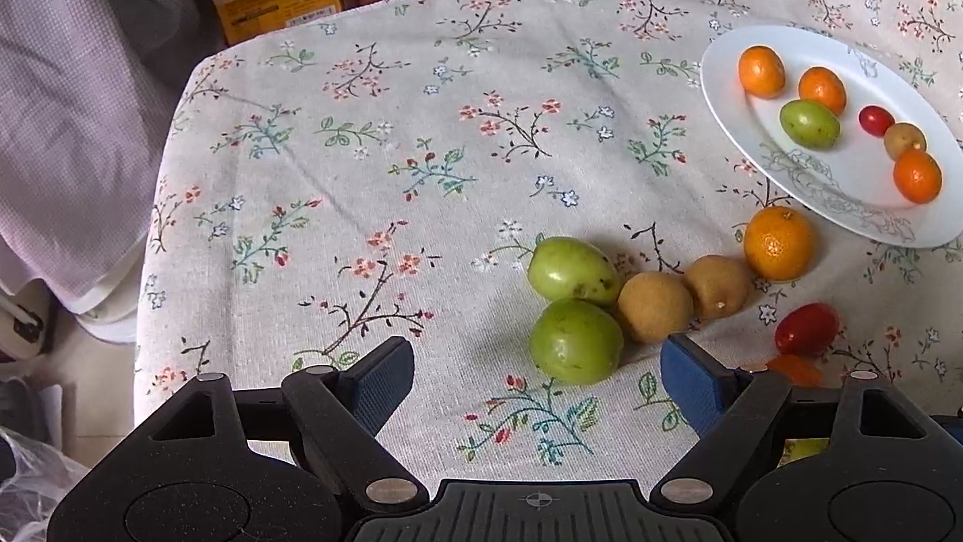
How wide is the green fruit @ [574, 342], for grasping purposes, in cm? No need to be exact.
3 centimetres
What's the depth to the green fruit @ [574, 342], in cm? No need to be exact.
17 centimetres
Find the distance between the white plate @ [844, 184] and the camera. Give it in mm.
248 millimetres
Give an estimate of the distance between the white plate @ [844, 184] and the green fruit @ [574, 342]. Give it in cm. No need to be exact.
19 centimetres
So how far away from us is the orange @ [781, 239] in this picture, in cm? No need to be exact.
20 centimetres
